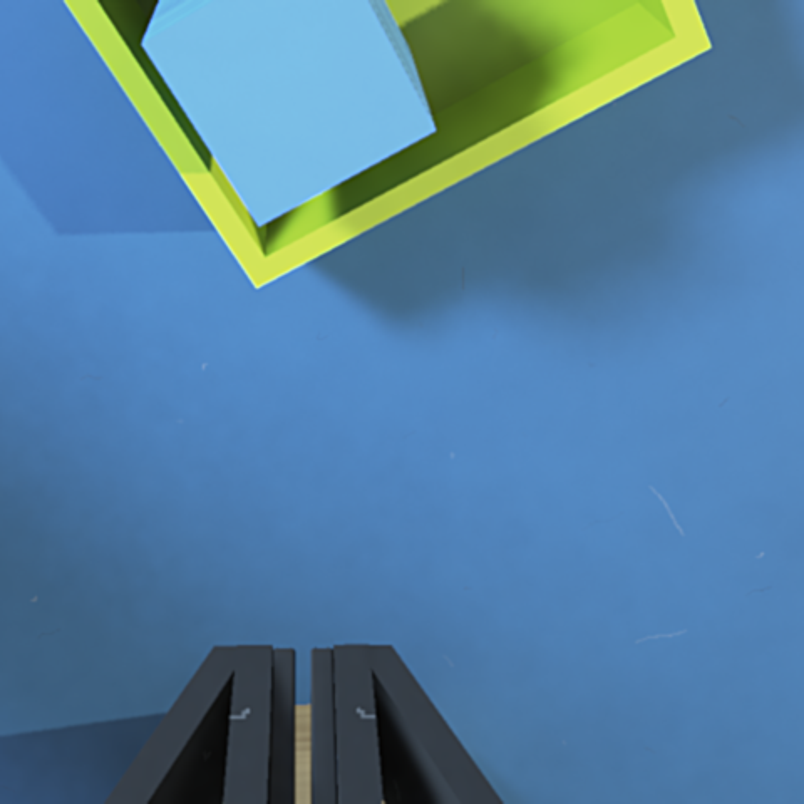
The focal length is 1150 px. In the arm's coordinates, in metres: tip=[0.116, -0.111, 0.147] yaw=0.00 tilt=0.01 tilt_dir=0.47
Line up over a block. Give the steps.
Block: at (290, 91)
Where the gripper would land: (295, 87)
Gap right in the image ≈ -0.001 m
Gap up in the image ≈ -0.001 m
Image right, in the arm's axes = (cos(yaw), sin(yaw)) = (cos(0.00), sin(0.00)) = (1.000, 0.000)
Image up, in the arm's axes = (-sin(yaw), cos(yaw)) = (0.000, 1.000)
Move = gap right × image right + gap up × image up = -0.001 × (1.000, 0.000) + (-0.001) × (0.000, 1.000) = (-0.001, -0.001) m
New position = tip + move = (0.116, -0.111) + (-0.001, -0.001) = (0.115, -0.112) m
Length of the move = √((-0.001)² + (-0.001)²) = 0.001 m
Lined up to begin with (within 0.02 m)? 0.001 < 0.02, so yes
